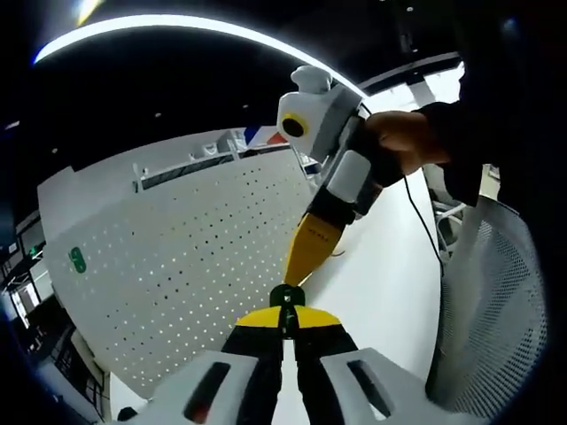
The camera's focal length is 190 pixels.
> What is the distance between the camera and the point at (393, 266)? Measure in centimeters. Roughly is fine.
about 38 centimetres
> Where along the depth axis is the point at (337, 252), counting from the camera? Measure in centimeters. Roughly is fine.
about 59 centimetres
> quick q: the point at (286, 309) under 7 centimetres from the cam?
no
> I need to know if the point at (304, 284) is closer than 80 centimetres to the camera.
yes
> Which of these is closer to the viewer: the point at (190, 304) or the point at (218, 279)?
the point at (190, 304)
